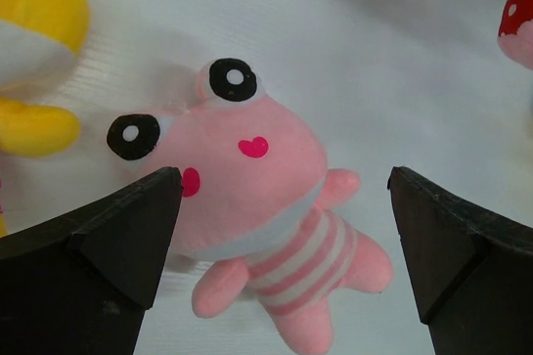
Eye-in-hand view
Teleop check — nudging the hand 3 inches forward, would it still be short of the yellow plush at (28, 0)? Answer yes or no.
No.
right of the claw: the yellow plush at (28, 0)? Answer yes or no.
No.
